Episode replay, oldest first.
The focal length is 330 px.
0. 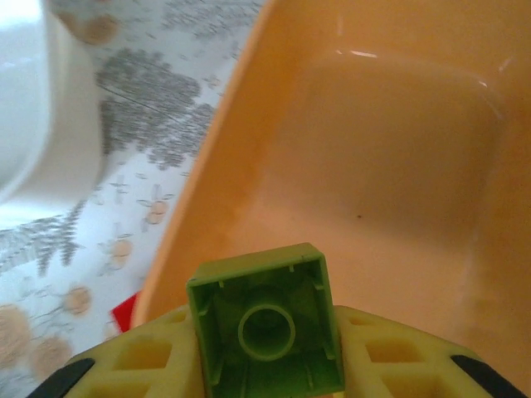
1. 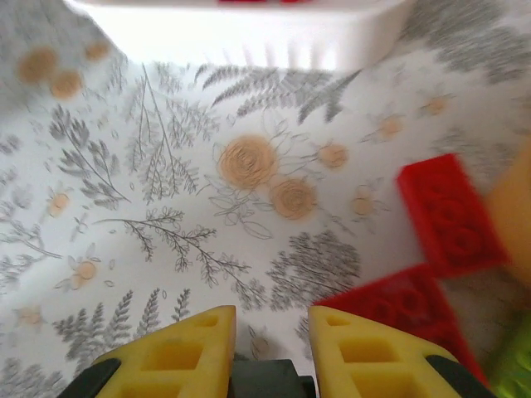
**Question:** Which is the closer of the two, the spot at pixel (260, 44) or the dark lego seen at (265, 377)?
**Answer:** Should be the dark lego seen at (265, 377).

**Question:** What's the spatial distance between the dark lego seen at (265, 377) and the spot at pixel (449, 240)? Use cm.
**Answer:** Approximately 13.1 centimetres.

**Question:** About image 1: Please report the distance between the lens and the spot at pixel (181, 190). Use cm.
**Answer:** 22.2 centimetres or so.

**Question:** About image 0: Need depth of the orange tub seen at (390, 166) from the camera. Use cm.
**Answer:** Somewhere near 19.9 centimetres.

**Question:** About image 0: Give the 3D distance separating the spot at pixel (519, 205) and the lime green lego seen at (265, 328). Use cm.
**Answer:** It's about 15.7 centimetres.

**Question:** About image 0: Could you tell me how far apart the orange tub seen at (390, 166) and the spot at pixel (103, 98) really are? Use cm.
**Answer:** Straight line: 21.5 centimetres.

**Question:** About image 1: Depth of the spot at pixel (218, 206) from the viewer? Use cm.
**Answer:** I'd estimate 21.5 centimetres.

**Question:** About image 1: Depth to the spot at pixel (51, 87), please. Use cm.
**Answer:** Somewhere near 26.8 centimetres.

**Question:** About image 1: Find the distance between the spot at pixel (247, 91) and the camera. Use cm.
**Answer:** The camera is 24.1 centimetres from the spot at pixel (247, 91).

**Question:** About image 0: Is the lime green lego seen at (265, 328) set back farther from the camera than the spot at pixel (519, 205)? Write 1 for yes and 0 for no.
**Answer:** 0

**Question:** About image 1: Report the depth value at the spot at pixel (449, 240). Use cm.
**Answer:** Roughly 16.9 centimetres.

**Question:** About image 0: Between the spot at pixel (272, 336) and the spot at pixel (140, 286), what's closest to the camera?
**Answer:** The nearer one is the spot at pixel (272, 336).

